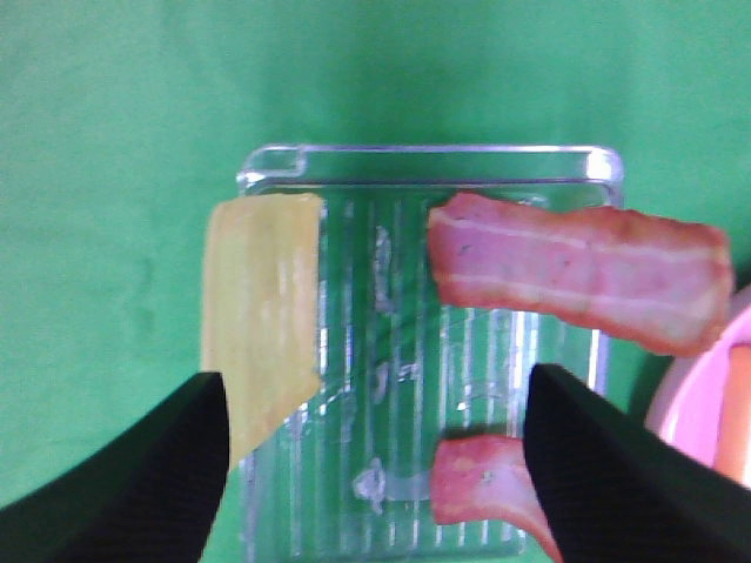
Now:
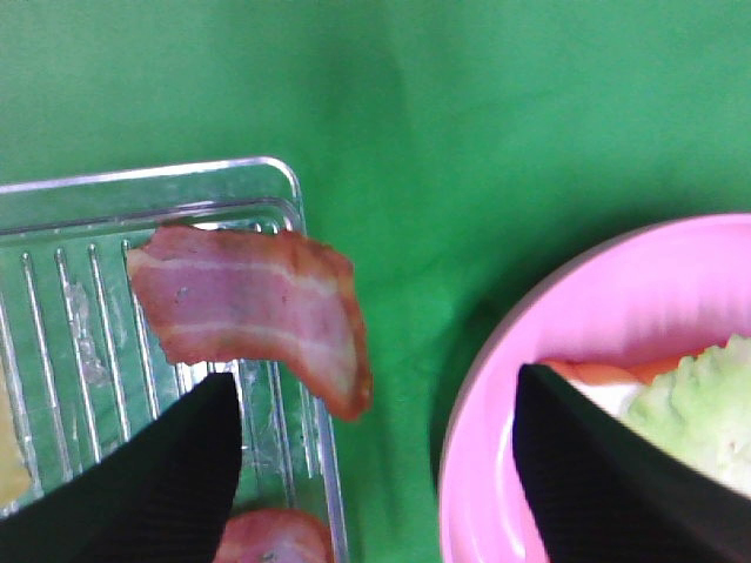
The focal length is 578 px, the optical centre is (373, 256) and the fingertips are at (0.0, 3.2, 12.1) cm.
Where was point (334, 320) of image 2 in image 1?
[680, 281]
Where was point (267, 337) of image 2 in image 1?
[534, 294]
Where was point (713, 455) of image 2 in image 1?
out of view
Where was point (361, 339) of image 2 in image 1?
[724, 295]
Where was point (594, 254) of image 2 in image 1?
out of view
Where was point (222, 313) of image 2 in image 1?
[491, 269]
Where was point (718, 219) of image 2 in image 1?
out of view
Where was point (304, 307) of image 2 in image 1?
[622, 270]
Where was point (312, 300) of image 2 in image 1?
[640, 264]
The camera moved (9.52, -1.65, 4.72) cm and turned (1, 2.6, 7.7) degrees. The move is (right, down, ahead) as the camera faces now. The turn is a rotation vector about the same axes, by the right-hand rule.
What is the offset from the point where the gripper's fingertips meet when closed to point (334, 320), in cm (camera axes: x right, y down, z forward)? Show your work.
In image 1: (680, 281)
Lens distortion: small
Corrected for the turn = (680, 281) rotated by (-1, -2.6, -7.7) degrees = (649, 252)
Disparity in x = 649 - 334 = 315 px
Pixels from centre = 649 - 373 = 276 px
Depth = (focal length × move right - pixels from centre × move ahead) / disparity = (578 × 9.52 - 276 × 4.72) / 315 = (5502.56 - 1302.72) / 315 = 4199.84 / 315 = 13.3 cm
Right of the camera = (x - centre x) × depth / focal length = (334 - 373) × 13.3 / 578 = -0.9 cm
Down from the camera = (y - centre y) × depth / focal length = (320 - 256) × 13.3 / 578 = 1.5 cm
From the fingertips = (right, down, depth) - fingertips = (-0.9, 1.5, 13.3) - (0.0, 3.2, 12.1) = (-0.9, -1.7, 1.2) cm
Between the fingers? no
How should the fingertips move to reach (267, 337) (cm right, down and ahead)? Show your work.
In image 1: (534, 294)
Lens distortion: small
Corrected for the turn = (534, 294) rotated by (-1, -2.6, -7.7) degrees = (511, 284)
Disparity in x = 511 - 267 = 244 px
Pixels from centre = 511 - 373 = 138 px
Depth = (focal length × move right - pixels from centre × move ahead) / disparity = (578 × 9.52 - 138 × 4.72) / 244 = (5502.56 - 651.36) / 244 = 4851.2 / 244 = 19.9 cm
Right of the camera = (x - centre x) × depth / focal length = (267 - 373) × 19.9 / 578 = -3.6 cm
Down from the camera = (y - centre y) × depth / focal length = (337 - 256) × 19.9 / 578 = 2.8 cm
From the fingertips = (right, down, depth) - fingertips = (-3.6, 2.8, 19.9) - (0.0, 3.2, 12.1) = (-3.6, -0.4, 7.8) cm
Between the fingers? no
